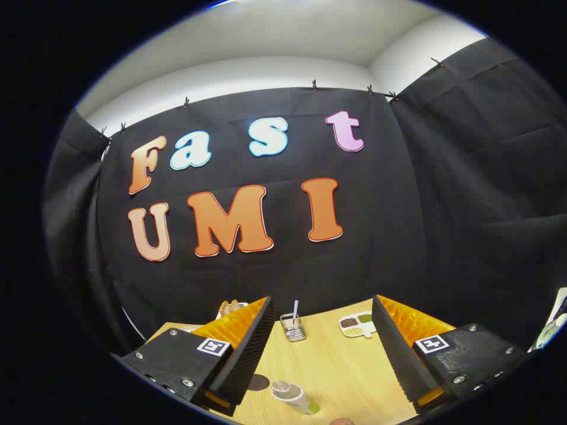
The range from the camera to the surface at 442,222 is 67.7 centimeters.
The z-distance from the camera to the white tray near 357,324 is 53.9 centimeters.
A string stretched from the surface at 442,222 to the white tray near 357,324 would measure 65.2 centimeters.
